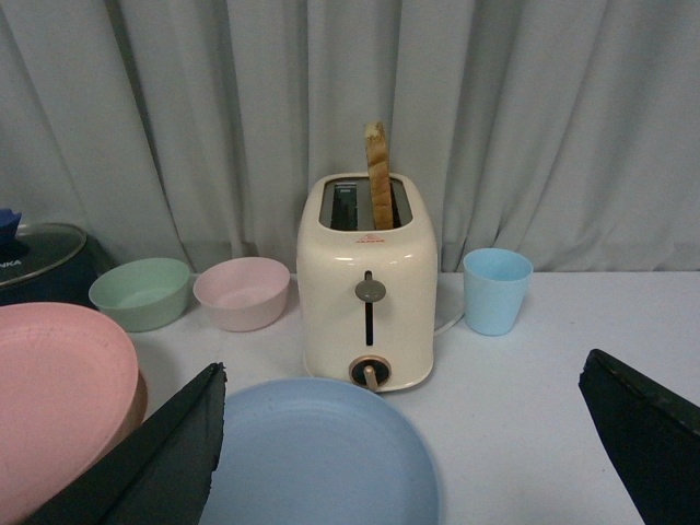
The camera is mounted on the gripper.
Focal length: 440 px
[request] Which half of a non-mirrored copy of this photo contains the blue cup at (x=496, y=289), right or left?
(a) left
(b) right
[reply] b
[request] If this photo were printed and then turned round through a full circle, which side would the blue cup at (x=496, y=289) be on, left or right?
(a) right
(b) left
[reply] a
